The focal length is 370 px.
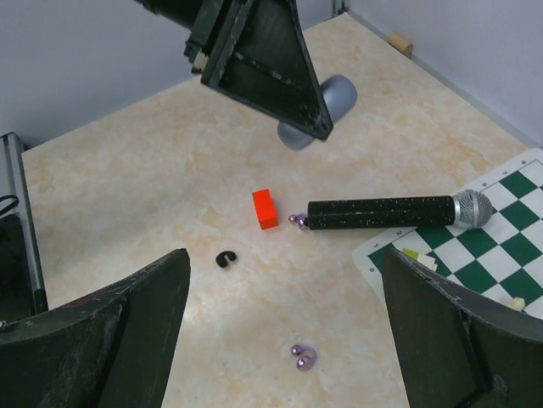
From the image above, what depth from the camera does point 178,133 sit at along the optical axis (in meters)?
0.652

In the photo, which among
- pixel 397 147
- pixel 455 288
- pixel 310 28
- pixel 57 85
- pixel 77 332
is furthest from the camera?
pixel 310 28

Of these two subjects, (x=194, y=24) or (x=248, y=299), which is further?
(x=248, y=299)

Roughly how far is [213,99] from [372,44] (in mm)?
331

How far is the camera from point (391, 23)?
72.3 centimetres

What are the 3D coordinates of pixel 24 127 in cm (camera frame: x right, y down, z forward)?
(-46.6, -14.5, 72.0)

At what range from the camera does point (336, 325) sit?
0.427 meters

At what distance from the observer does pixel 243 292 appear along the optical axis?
469mm

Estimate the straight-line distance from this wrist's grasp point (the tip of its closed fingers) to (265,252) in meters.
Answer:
0.350

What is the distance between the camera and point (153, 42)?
0.716m

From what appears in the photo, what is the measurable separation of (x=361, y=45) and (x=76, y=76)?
0.544 meters

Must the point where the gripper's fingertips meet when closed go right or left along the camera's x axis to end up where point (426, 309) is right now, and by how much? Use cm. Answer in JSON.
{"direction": "right", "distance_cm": 3.7}

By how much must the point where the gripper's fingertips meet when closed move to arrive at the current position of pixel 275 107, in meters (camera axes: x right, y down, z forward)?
(-0.003, -0.082, 0.081)

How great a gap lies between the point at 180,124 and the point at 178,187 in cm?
14.3

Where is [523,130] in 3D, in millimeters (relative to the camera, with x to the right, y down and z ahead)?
(399, -117, 553)

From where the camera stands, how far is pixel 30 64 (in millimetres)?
650

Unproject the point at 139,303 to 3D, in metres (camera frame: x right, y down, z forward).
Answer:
(-0.035, 0.027, 0.100)

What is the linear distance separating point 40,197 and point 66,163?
0.239 ft

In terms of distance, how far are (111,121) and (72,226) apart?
8.93 inches

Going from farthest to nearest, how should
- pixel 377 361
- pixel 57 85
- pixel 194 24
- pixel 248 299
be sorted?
pixel 57 85 > pixel 248 299 > pixel 377 361 > pixel 194 24

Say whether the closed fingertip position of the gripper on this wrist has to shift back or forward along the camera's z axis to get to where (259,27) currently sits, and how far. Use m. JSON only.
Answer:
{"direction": "forward", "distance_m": 0.065}

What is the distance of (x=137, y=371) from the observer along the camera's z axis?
0.099m

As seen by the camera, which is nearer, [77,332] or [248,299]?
[77,332]

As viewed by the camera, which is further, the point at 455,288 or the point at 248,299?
the point at 248,299

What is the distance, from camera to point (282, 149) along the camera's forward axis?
0.594 m

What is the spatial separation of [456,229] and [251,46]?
0.380 m

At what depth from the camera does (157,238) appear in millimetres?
536
